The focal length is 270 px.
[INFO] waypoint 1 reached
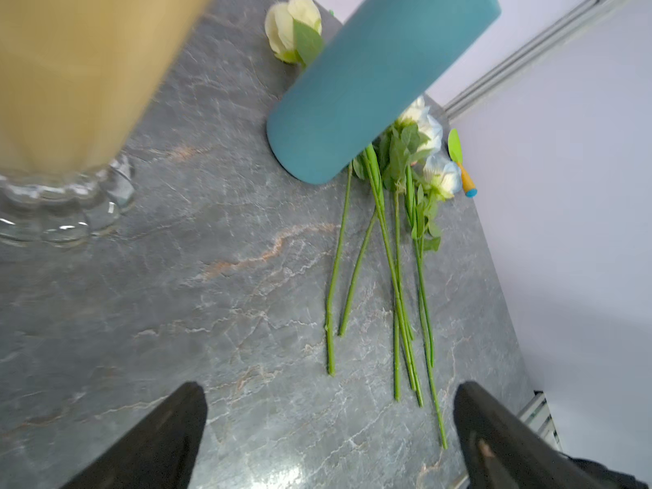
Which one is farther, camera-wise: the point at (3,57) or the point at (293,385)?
The point at (293,385)

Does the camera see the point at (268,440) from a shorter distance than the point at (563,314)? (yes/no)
Yes

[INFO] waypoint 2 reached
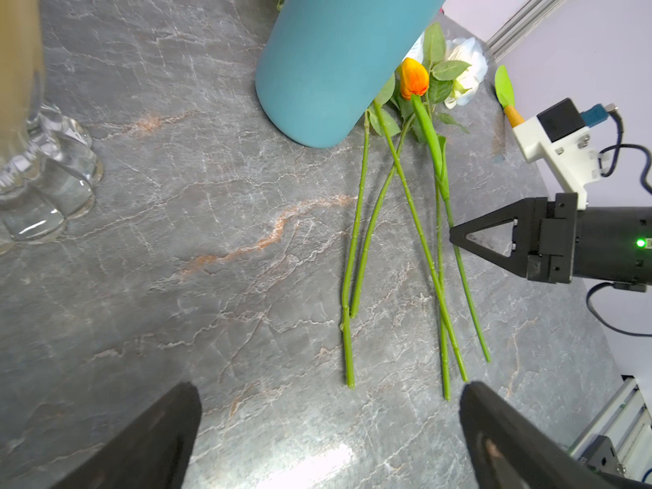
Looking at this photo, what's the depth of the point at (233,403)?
Around 17.2 cm

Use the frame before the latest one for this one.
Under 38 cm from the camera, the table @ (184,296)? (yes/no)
Yes

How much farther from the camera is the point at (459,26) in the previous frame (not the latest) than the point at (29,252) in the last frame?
4.1 cm

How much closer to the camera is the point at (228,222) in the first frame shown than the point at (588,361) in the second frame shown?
18.1 cm

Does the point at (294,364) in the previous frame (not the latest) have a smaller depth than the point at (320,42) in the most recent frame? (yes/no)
No

